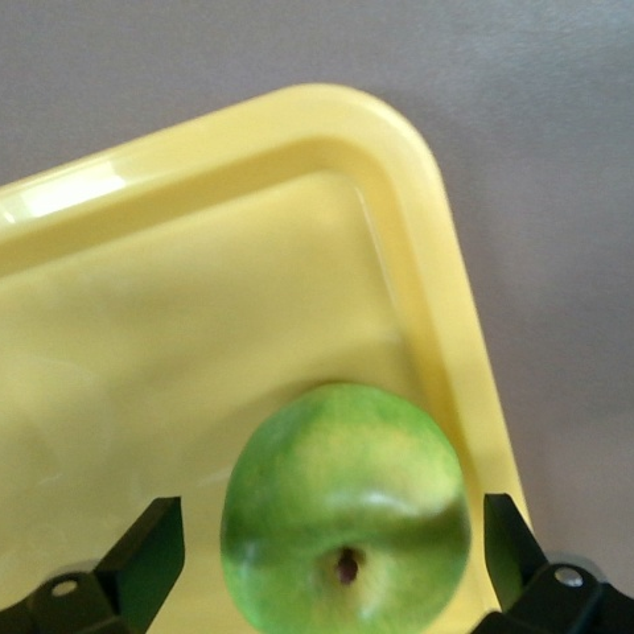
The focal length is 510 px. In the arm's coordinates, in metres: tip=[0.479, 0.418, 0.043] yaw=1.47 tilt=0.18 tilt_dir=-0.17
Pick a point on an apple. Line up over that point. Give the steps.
Apple: at (345, 509)
Where the gripper would land: (333, 505)
Error right in the picture ≈ 0.004 m
Error up in the picture ≈ 0.018 m
Picture right, in the arm's axes = (cos(yaw), sin(yaw)) = (cos(1.47), sin(1.47)) = (0.101, 0.995)
Picture up, in the arm's axes = (-sin(yaw), cos(yaw)) = (-0.995, 0.101)
Move = error right × picture right + error up × picture up = 0.004 × (0.101, 0.995) + 0.018 × (-0.995, 0.101) = (-0.018, 0.006) m
New position = tip + move = (0.479, 0.418) + (-0.018, 0.006) = (0.461, 0.424) m
Length of the move = √((-0.018)² + 0.006²) = 0.019 m
Already lined up (within 0.02 m)? 0.019 < 0.02, so yes
